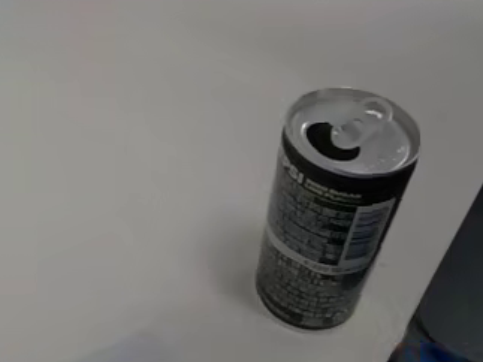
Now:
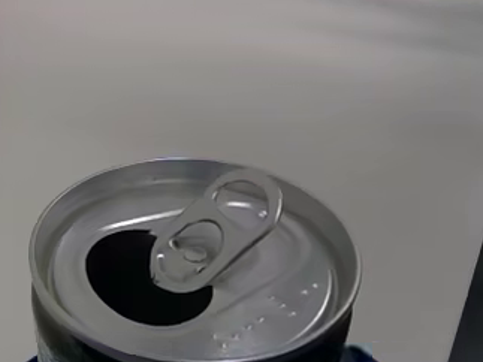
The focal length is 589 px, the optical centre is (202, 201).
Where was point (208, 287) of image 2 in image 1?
[358, 147]
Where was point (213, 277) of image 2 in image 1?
[360, 143]
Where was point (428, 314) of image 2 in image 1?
[462, 178]
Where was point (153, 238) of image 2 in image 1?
[331, 126]
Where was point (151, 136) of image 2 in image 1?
[269, 42]
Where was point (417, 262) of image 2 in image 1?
[460, 144]
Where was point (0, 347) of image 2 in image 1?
[196, 183]
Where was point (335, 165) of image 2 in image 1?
[408, 69]
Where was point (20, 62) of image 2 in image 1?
out of view
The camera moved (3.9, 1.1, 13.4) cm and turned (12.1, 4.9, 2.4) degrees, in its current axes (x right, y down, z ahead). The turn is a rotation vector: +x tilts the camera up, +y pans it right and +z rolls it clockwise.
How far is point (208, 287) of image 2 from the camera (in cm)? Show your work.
Match in image 1: (358, 147)
Lens distortion: small
Corrected for the turn = (358, 147) rotated by (-12.1, -4.9, -2.4) degrees = (306, 266)
Parallax in x = 306 − 208 = 98 px
Pixels from centre = 306 − 202 = 104 px
Depth = (focal length × move right − pixels from centre × move ahead) / parallax = (589 × 3.9 − 104 × 13.4) / 98 = (2297.1 − 1393.6) / 98 = 903.5 / 98 = 9.2 cm
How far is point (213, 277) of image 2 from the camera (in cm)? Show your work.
Match in image 1: (360, 143)
Lens distortion: small
Corrected for the turn = (360, 143) rotated by (-12.1, -4.9, -2.4) degrees = (307, 262)
Parallax in x = 307 − 213 = 94 px
Pixels from centre = 307 − 202 = 105 px
Depth = (focal length × move right − pixels from centre × move ahead) / parallax = (589 × 3.9 − 105 × 13.4) / 94 = (2297.1 − 1407) / 94 = 890.1 / 94 = 9.5 cm
